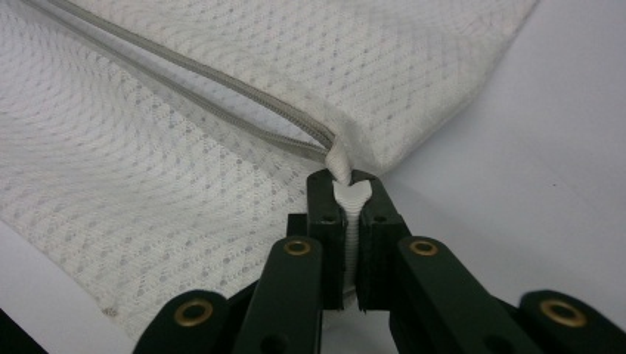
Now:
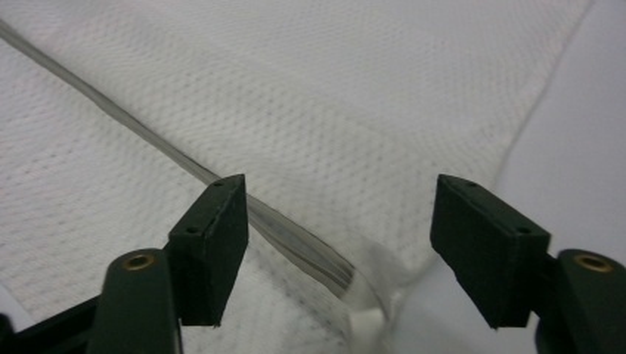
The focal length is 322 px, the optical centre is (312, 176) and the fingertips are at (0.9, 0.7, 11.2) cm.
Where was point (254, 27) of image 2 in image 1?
out of view
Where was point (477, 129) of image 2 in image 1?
[475, 17]
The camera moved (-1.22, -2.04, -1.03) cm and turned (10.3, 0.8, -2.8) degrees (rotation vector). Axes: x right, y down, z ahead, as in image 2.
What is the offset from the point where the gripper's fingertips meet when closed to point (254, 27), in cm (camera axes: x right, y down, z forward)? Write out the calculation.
In image 1: out of view, so can't triangulate
Depth ~ 24.8 cm
Right of the camera = (x - centre x) * depth / focal length = (254 - 312) * 24.8 / 322 = -4.5 cm
Down from the camera = (y - centre y) * depth / focal length = (27 - 176) * 24.8 / 322 = -11.5 cm
From the fingertips = (right, down, depth) - fingertips = (-4.5, -11.5, 24.8) - (0.9, 0.7, 11.2) = (-5.4, -12.2, 13.6) cm
If I closed now, would that point be between the fingertips? no
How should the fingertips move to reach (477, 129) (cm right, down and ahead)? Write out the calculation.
In image 1: (475, 17)
Lens distortion: small
Corrected for the turn = (475, 17) rotated by (-10.3, -0.8, 2.8) degrees = (465, 92)
Parallax in y = 92 - 129 = -37 px
Pixels from centre = 92 - 176 = -84 px
Depth = (focal length * move down - pixels from centre * move ahead) / parallax = (322 * (-2.04) - (-84) * (-1.03)) / (-37) = (-656.88 - 86.52) / (-37) = -743.4 / (-37) = 20.1 cm
Right of the camera = (x - centre x) * depth / focal length = (477 - 312) * 20.1 / 322 = 10.3 cm
Down from the camera = (y - centre y) * depth / focal length = (129 - 176) * 20.1 / 322 = -2.9 cm
From the fingertips = (right, down, depth) - fingertips = (10.3, -2.9, 20.1) - (0.9, 0.7, 11.2) = (9.4, -3.6, 8.9) cm
If I closed now, would that point be between the fingertips? no
